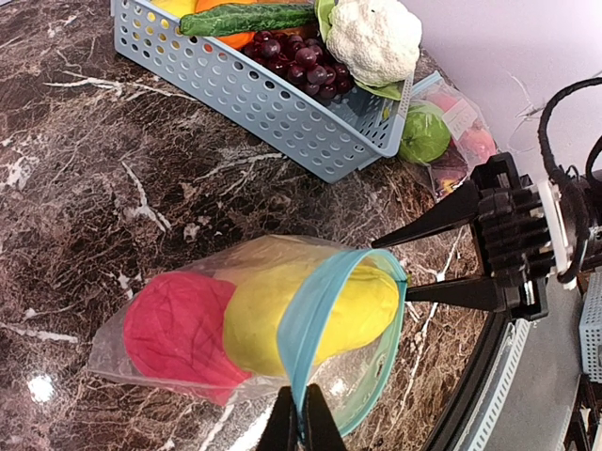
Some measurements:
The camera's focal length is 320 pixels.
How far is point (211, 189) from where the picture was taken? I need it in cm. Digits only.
26.7
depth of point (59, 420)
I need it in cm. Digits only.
15.8
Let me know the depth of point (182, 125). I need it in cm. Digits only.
27.2
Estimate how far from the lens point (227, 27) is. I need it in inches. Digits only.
8.1
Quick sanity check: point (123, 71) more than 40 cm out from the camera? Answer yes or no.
no
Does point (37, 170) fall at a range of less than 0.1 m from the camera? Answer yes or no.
no
